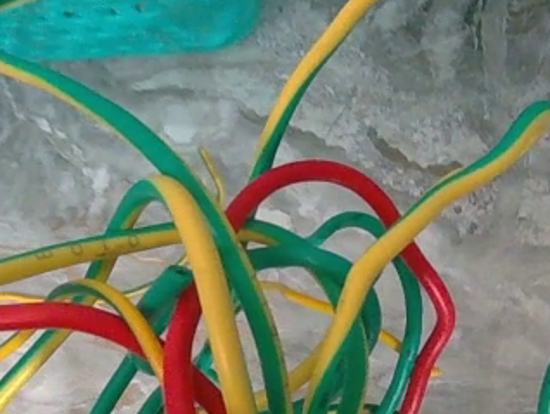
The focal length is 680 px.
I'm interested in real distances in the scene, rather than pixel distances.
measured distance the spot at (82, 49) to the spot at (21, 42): 1.8cm
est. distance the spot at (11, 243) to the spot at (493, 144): 15.5cm
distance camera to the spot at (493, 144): 19.5cm
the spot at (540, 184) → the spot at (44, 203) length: 15.4cm
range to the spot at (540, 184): 18.9cm
